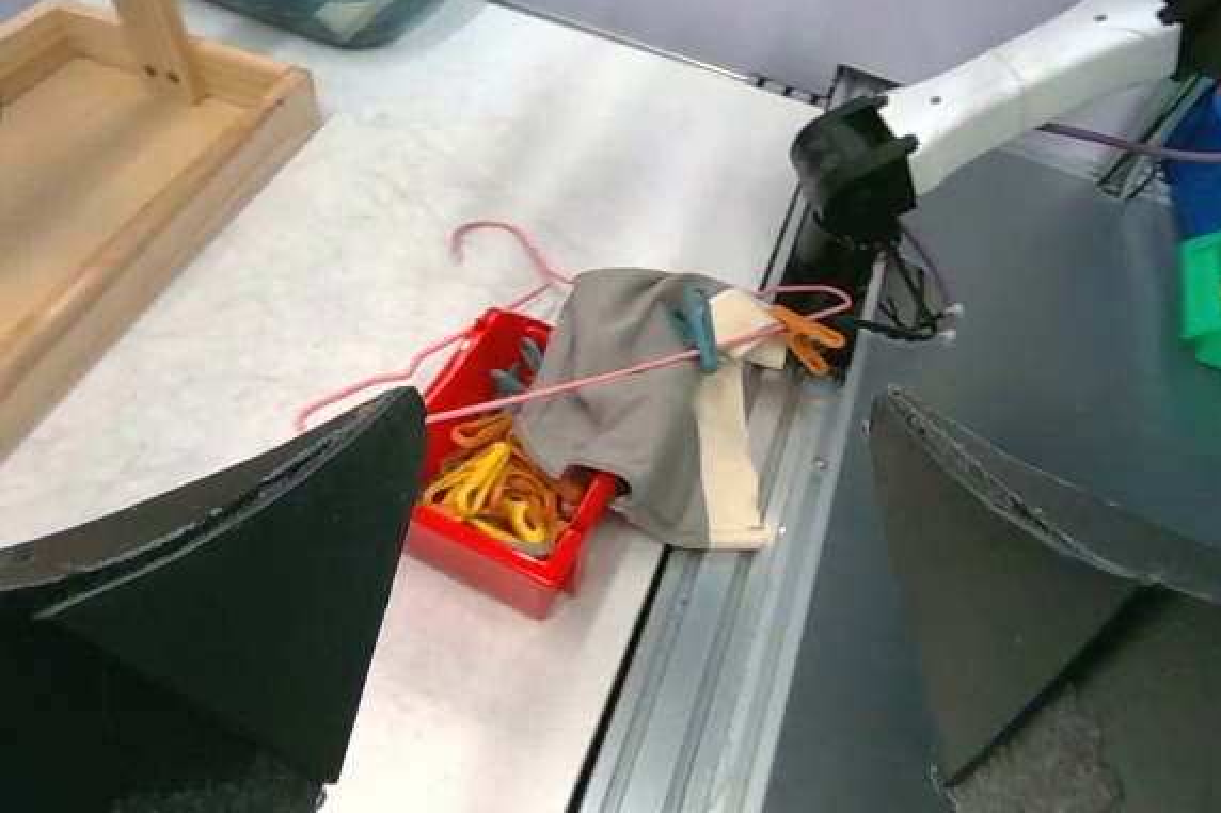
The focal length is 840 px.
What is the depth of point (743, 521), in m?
0.524
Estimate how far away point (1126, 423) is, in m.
0.632
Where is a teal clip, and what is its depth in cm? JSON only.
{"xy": [690, 321], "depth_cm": 55.7}
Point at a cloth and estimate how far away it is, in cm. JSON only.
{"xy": [667, 429], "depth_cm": 46.4}
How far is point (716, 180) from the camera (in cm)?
74.1
